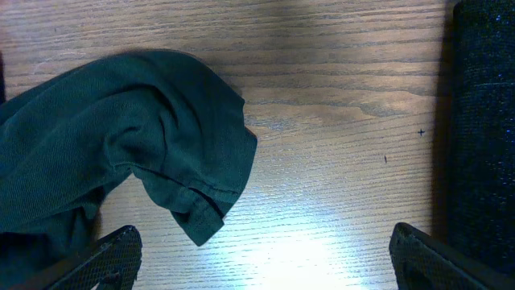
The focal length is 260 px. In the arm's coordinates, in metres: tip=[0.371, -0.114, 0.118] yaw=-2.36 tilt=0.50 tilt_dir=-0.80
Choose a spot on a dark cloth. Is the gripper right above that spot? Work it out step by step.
Dark cloth: pixel (481, 190)
Where the gripper would land: (257, 192)
Gap right in the image ≈ 0.158 m
Gap up in the image ≈ 0.008 m
Image right, in the arm's axes = (cos(yaw), sin(yaw)) = (cos(-2.36), sin(-2.36)) = (-0.710, -0.704)
Image up, in the arm's axes = (-sin(yaw), cos(yaw)) = (0.704, -0.710)
Move = gap right × image right + gap up × image up = 0.158 × (-0.710, -0.704) + 0.008 × (0.704, -0.710) = (-0.107, -0.117) m
Target = tip + move = (0.371, -0.114) + (-0.107, -0.117) = (0.264, -0.231) m
Distance to move = √((-0.107)² + (-0.117)²) = 0.159 m
Lined up (within 0.02 m)? 0.159 ≥ 0.02, so no
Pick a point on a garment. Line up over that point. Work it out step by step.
Garment: pixel (138, 115)
Where the gripper would land: (257, 192)
Gap right in the image ≈ -0.088 m
Gap up in the image ≈ 0.060 m
Image right, in the arm's axes = (cos(yaw), sin(yaw)) = (cos(-2.36), sin(-2.36)) = (-0.710, -0.704)
Image up, in the arm's axes = (-sin(yaw), cos(yaw)) = (0.704, -0.710)
Move = gap right × image right + gap up × image up = -0.088 × (-0.710, -0.704) + 0.060 × (0.704, -0.710) = (0.105, 0.019) m
Target = tip + move = (0.371, -0.114) + (0.105, 0.019) = (0.476, -0.095) m
Distance to move = √(0.105² + 0.019²) = 0.107 m
Lined up before the move (within 0.02 m)? 0.107 ≥ 0.02, so no
